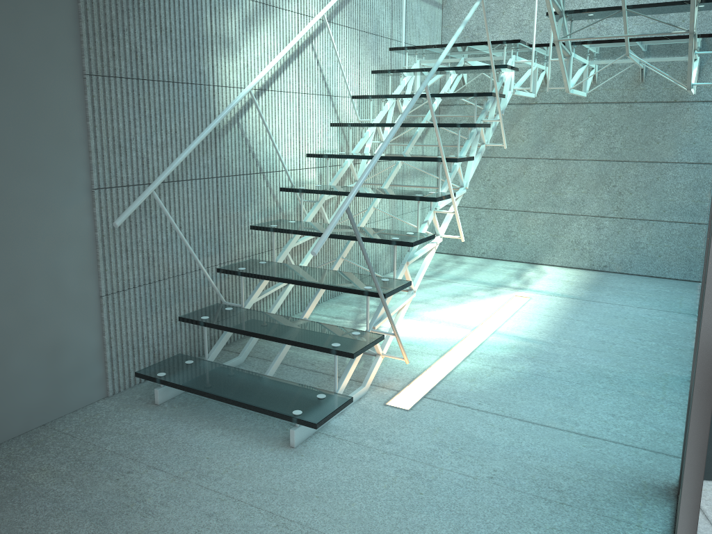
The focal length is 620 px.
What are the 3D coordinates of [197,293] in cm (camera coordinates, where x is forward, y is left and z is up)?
(276, 71, -21)

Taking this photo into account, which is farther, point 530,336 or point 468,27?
point 468,27

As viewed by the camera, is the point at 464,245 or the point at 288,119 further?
the point at 464,245

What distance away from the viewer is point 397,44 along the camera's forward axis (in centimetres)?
421

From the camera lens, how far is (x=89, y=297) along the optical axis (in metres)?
2.29

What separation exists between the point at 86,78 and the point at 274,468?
148cm

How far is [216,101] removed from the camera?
2744 millimetres

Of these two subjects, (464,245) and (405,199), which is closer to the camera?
(405,199)

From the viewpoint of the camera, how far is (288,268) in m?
2.69

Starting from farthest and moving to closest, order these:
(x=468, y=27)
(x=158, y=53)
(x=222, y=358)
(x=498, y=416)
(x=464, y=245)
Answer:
(x=464, y=245), (x=468, y=27), (x=222, y=358), (x=158, y=53), (x=498, y=416)

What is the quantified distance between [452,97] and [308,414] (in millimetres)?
1997

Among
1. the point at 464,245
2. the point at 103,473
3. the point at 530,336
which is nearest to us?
the point at 103,473

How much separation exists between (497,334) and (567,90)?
4.96ft

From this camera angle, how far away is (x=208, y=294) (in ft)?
9.29

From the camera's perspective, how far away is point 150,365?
2.56 m

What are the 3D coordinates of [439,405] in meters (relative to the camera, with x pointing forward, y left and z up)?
(2.34, -0.32, -0.61)

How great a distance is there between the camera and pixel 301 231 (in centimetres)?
273

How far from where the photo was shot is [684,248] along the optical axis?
167 inches

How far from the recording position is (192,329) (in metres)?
2.75

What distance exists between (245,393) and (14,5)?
4.82ft

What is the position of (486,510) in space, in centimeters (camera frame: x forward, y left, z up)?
(170, -36, -73)

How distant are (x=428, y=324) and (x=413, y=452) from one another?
1.34 m

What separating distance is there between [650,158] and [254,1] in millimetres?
2908
